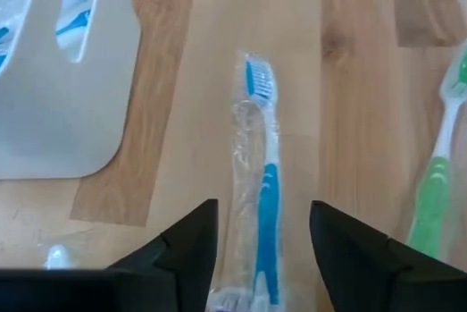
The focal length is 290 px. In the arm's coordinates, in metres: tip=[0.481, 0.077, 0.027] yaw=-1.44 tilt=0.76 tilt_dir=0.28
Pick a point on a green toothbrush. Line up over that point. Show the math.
Green toothbrush: pixel (442, 170)
Where the gripper would land: (270, 227)
Offset right in the image: about 0.084 m
Offset up in the image: about 0.024 m
Image right, in the arm's axes = (cos(yaw), sin(yaw)) = (cos(-1.44), sin(-1.44)) = (0.130, -0.991)
Image up, in the arm's axes = (-sin(yaw), cos(yaw)) = (0.991, 0.130)
Move = offset right * image right + offset up * image up = 0.084 * (0.130, -0.991) + 0.024 * (0.991, 0.130) = (0.035, -0.080) m
New position = tip + move = (0.481, 0.077) + (0.035, -0.080) = (0.516, -0.003) m
Length of the move = sqrt(0.035^2 + (-0.080)^2) = 0.087 m
Lined up before moving (within 0.02 m)? 0.087 >= 0.02, so no
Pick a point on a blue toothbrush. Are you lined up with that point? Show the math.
Blue toothbrush: pixel (262, 201)
Where the gripper would land: (270, 227)
Offset right in the image: about -0.003 m
Offset up in the image: about 0.014 m
Image right, in the arm's axes = (cos(yaw), sin(yaw)) = (cos(-1.44), sin(-1.44)) = (0.130, -0.991)
Image up, in the arm's axes = (-sin(yaw), cos(yaw)) = (0.991, 0.130)
Move = offset right * image right + offset up * image up = -0.003 * (0.130, -0.991) + 0.014 * (0.991, 0.130) = (0.013, 0.005) m
New position = tip + move = (0.481, 0.077) + (0.013, 0.005) = (0.494, 0.082) m
Length of the move = sqrt(0.013^2 + 0.005^2) = 0.014 m
Lined up (within 0.02 m)? 0.014 < 0.02, so yes
